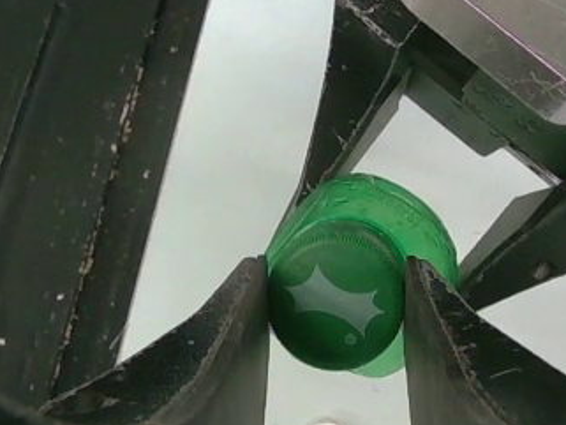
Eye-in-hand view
Operator: Which is the closer of the two, the surface at <154, 83> or the surface at <452, 381>? Answer in a sentence.
Robot: Of the surface at <154, 83> and the surface at <452, 381>, the one in front from the camera's view is the surface at <452, 381>.
Operator: Which is the more faraway one, the surface at <330, 291> or the surface at <134, 383>? Answer in a sentence.
Robot: Depth comparison of the surface at <330, 291> and the surface at <134, 383>: the farther is the surface at <330, 291>.
Operator: What's the camera depth reading for the surface at <166, 2>? Round it. Answer in a sentence.
Robot: The camera sees the surface at <166, 2> at a depth of 48 centimetres.
